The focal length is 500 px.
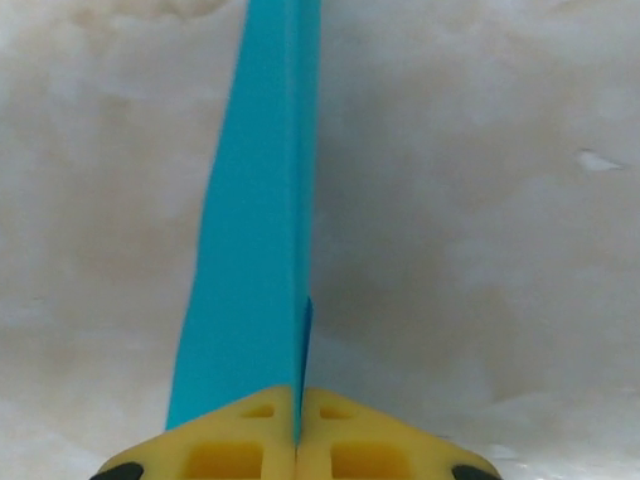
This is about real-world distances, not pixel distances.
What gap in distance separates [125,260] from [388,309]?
0.283 feet

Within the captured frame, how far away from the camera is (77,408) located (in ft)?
0.525

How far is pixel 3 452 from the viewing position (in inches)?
6.47

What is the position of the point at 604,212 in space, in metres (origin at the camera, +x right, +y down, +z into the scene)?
(0.075, -0.007, 0.134)

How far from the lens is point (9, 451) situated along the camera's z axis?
0.538 feet

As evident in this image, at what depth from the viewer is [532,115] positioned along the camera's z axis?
13.9 cm

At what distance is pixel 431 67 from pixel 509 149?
0.107ft

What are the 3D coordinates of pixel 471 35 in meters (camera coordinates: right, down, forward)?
(0.044, -0.059, 0.143)

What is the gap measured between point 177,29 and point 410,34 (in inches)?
3.03

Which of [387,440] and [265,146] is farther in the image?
[265,146]

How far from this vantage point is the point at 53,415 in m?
0.161

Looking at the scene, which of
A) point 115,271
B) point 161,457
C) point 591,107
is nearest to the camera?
point 161,457

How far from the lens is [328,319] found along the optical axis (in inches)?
5.75

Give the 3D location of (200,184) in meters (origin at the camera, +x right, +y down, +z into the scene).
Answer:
(-0.038, -0.018, 0.157)

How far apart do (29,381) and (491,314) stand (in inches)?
5.95

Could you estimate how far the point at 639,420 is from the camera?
0.129m

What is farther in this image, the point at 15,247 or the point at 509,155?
the point at 15,247

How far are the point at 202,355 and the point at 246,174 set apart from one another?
0.058 m

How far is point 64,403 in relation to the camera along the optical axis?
0.161m

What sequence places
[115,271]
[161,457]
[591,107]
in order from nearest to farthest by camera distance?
[161,457]
[591,107]
[115,271]

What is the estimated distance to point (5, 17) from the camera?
0.178 m

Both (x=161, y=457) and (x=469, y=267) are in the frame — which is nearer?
(x=161, y=457)

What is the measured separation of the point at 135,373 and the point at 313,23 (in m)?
0.124
